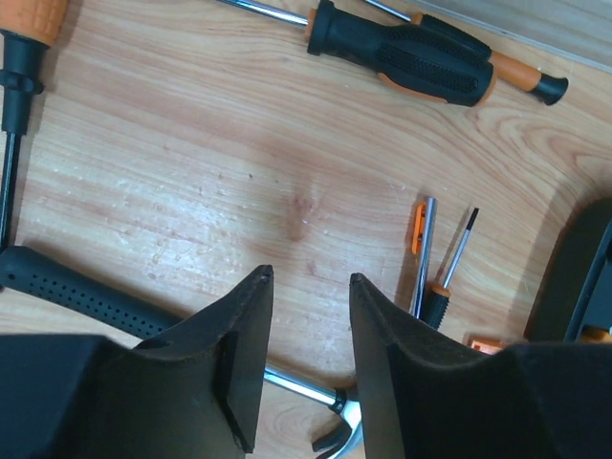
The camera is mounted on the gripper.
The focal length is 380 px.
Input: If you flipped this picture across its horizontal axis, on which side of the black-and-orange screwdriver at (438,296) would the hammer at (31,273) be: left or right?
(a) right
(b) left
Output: (b)
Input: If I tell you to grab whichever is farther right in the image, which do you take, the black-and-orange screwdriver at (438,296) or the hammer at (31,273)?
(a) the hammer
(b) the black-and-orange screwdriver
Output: (b)
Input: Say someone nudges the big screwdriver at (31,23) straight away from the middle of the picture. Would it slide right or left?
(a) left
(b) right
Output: (a)
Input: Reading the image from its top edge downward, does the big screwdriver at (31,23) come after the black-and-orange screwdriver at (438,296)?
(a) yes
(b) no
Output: (b)
